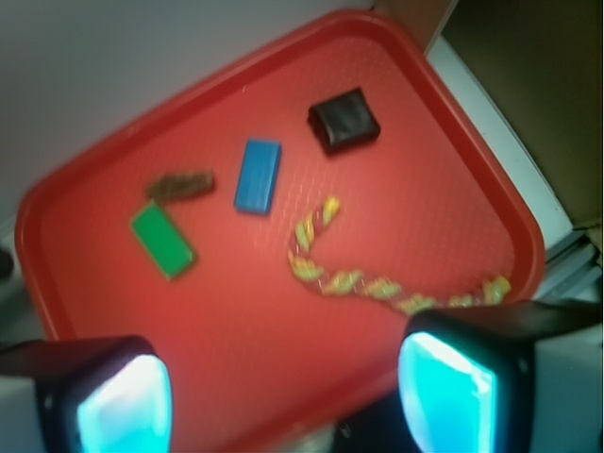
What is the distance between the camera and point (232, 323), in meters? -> 0.252
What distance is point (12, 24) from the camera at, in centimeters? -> 15.8
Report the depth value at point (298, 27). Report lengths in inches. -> 10.7
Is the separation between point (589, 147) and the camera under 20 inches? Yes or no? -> Yes
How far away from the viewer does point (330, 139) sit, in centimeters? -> 24.6
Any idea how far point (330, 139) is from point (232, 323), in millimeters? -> 167
